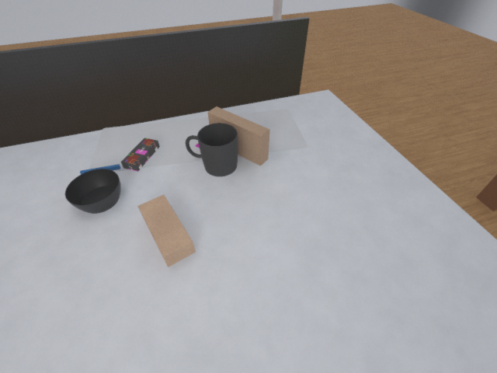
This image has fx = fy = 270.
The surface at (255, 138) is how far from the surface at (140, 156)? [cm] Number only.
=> 31.0
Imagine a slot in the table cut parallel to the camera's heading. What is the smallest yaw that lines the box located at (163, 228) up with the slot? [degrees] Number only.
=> 33
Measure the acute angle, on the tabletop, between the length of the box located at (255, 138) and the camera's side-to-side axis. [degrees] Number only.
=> 38
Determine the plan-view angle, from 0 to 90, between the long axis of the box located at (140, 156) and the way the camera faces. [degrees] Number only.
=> 18
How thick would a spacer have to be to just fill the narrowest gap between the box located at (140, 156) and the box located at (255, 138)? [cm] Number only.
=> 14.8
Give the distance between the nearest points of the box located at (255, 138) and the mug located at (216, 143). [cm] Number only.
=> 1.3
